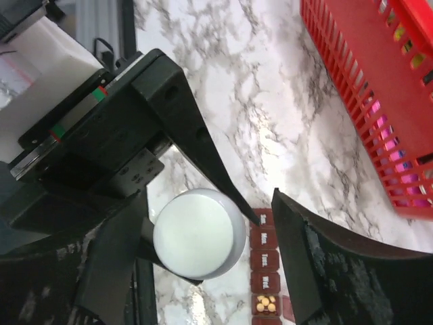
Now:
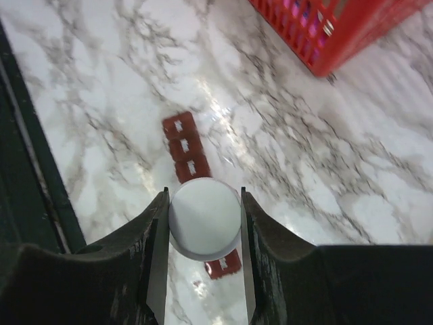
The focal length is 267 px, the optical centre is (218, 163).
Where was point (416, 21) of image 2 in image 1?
out of view
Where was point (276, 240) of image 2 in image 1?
on the gripper
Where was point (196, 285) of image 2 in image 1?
out of view
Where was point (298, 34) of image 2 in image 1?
[392, 178]
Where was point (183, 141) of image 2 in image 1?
[263, 234]
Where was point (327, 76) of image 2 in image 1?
[408, 218]
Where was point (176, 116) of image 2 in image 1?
[263, 208]
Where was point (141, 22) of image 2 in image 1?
[253, 109]
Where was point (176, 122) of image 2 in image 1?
[262, 215]
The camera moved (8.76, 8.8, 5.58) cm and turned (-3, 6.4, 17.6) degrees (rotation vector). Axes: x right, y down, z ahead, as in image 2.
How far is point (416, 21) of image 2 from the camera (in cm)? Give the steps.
Same point in image 1: out of view, so can't triangulate
Depth ≈ 34.2 cm
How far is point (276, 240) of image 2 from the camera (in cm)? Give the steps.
Same point in image 1: it moves with the camera, so can't triangulate
Depth ≈ 8.1 cm
